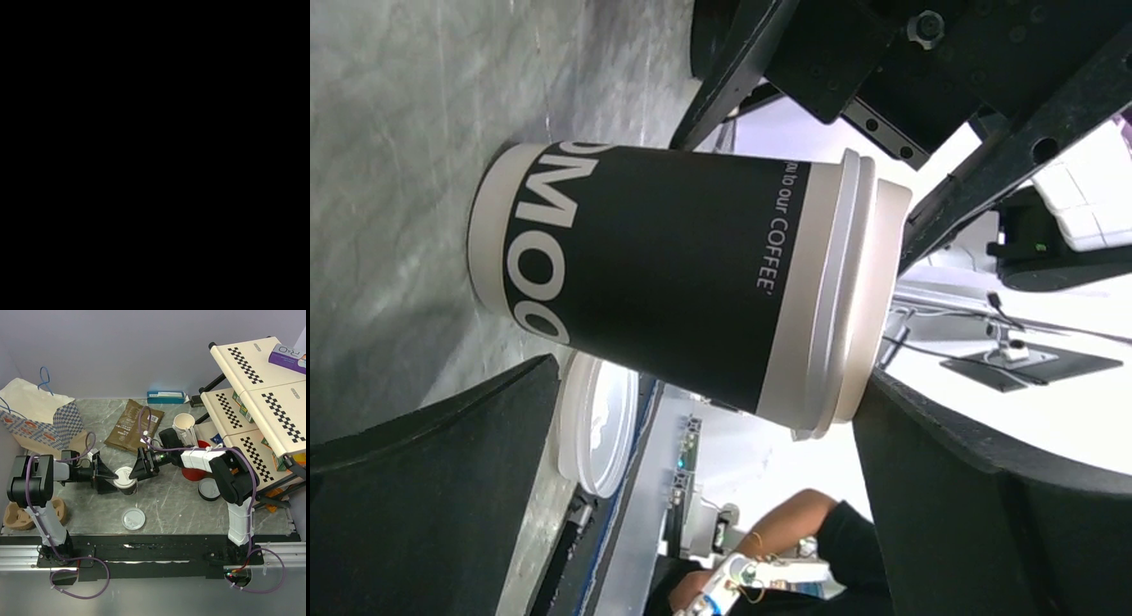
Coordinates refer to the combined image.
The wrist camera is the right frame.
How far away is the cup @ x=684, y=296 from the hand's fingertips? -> About 3.0 cm straight-line.
